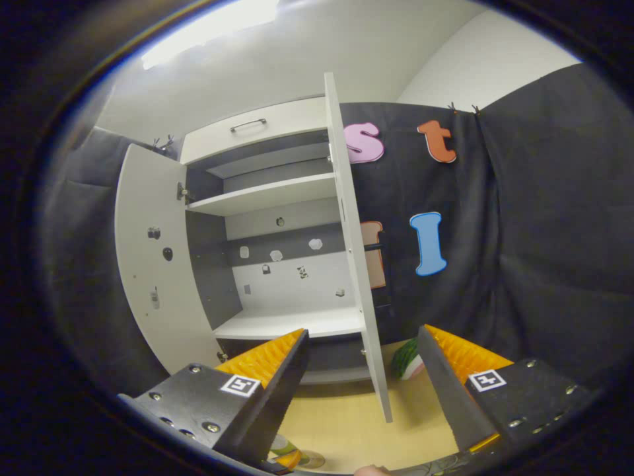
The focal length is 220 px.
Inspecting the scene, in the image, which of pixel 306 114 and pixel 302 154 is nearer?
pixel 306 114

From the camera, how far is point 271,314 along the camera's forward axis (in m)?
0.755

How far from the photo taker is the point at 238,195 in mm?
569

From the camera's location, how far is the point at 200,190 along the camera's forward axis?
2.152ft

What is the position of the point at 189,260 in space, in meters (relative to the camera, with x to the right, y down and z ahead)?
(-0.389, 0.070, 0.557)

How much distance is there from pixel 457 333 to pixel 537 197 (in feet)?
2.973

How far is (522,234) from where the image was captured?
2.078ft

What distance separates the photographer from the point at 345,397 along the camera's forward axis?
1.815ft

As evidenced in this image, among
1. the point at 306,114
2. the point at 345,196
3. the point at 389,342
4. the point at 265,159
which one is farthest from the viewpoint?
the point at 389,342

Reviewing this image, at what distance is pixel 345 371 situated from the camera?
0.588m

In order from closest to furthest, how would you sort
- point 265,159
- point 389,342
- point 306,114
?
point 306,114
point 265,159
point 389,342

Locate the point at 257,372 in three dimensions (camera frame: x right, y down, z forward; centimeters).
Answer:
(-3.5, 7.7, 8.6)

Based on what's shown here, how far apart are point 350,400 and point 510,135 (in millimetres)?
1491

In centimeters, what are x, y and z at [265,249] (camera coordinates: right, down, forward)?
(-20.9, 5.2, 84.4)

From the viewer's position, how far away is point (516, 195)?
0.645m

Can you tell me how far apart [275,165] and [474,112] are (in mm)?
1202

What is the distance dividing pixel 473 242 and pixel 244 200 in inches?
38.65

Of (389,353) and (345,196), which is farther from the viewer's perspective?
(389,353)

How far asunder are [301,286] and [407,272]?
1.506 ft

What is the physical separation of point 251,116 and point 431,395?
1194 mm

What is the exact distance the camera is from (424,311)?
861 mm

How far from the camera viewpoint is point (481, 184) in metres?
0.774
